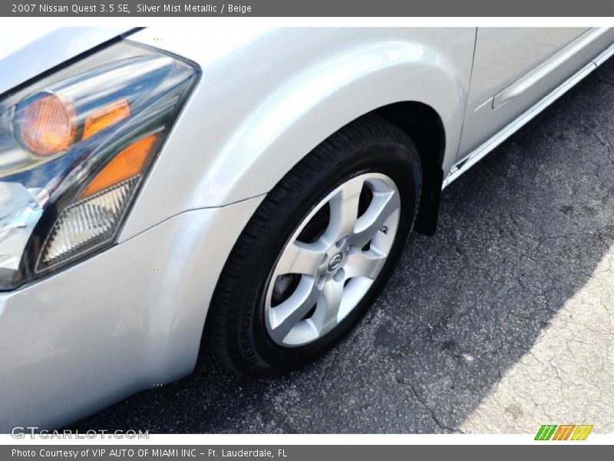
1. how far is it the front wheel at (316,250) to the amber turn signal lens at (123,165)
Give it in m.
The straight-line distance between the front wheel at (316,250) and the amber turn signal lens at (123,165) is 0.58 metres.
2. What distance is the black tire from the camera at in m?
The range from the camera to the black tire is 1.99 metres.
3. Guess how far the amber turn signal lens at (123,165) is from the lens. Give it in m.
The depth of the amber turn signal lens at (123,165) is 1.76 metres.
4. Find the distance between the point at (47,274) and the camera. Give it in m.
The camera sees the point at (47,274) at a depth of 1.76 metres.
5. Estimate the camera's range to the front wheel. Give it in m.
The distance between the lens and the front wheel is 2.18 metres.
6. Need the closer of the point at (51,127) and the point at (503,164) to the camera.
Comparing the point at (51,127) with the point at (503,164), the nearer to the camera is the point at (51,127).
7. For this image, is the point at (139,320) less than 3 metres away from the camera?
yes
